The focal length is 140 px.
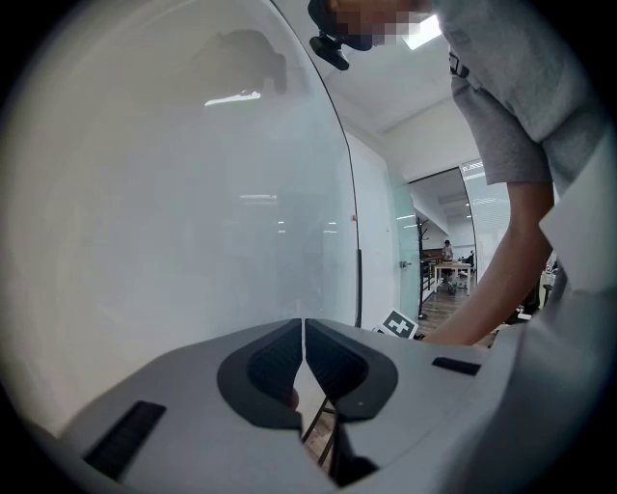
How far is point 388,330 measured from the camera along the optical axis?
231mm
